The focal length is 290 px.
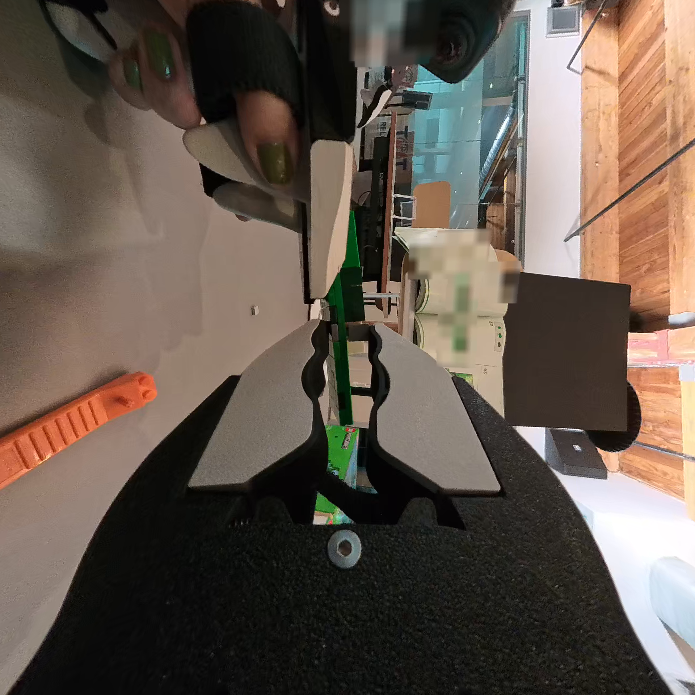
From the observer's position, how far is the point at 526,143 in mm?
3880

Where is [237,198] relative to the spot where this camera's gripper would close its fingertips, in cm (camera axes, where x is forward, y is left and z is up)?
(0.2, 5.5, 6.4)

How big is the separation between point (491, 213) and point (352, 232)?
512.3 centimetres

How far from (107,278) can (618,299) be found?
778mm

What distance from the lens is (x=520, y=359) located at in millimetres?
536

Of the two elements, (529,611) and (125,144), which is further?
(125,144)

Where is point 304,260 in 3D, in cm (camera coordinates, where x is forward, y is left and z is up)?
(15.4, 2.3, 4.6)

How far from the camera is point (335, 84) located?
0.097 m

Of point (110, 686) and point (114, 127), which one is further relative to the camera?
point (114, 127)

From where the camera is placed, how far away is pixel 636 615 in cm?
218.7

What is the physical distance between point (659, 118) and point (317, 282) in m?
5.012

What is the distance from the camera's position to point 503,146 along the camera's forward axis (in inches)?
162.06

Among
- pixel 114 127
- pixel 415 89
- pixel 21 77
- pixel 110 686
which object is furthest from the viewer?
pixel 415 89

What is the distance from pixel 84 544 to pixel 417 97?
4.063 m

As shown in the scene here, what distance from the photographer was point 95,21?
11.0 centimetres

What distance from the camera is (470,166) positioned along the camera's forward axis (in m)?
4.083

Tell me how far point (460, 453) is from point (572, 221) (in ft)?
16.058

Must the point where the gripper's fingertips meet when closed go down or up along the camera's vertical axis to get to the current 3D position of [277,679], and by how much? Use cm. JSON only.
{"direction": "down", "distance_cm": 5.2}

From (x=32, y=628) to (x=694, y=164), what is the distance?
407.1 centimetres

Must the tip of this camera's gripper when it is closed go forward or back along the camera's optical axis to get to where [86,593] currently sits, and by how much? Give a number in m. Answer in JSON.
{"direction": "back", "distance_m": 0.096}

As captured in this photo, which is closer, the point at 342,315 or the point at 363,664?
the point at 363,664

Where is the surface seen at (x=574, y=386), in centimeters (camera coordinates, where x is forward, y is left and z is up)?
(55.0, -42.8, -7.4)

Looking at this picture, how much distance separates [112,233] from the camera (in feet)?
0.467

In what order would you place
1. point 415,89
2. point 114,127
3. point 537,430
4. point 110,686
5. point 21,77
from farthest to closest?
point 415,89 → point 537,430 → point 114,127 → point 21,77 → point 110,686

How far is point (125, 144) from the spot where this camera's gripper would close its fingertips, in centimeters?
14.5

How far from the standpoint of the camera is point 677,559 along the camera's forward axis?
2.167m

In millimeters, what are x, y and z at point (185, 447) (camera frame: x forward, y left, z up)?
(71, 39, -24)
